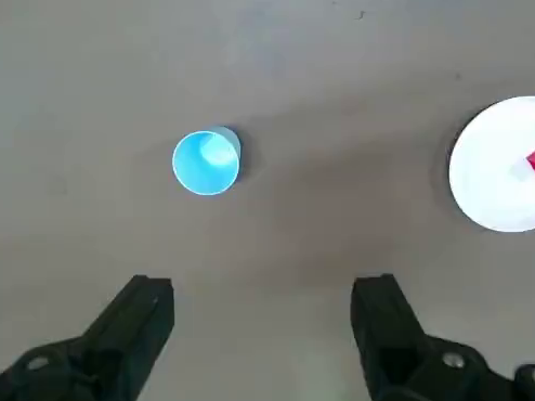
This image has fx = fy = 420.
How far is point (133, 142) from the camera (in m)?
0.56
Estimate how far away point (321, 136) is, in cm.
55.1
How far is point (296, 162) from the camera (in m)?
0.56
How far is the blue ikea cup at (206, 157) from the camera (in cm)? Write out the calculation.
Physical span ≈ 8.2 cm
Endpoints: (206, 130), (206, 195)
Span in the image = 195 - 130 = 65 px
Depth = focal length × physical span / span in the image = 420 × 8.2 / 65 = 53.0 cm
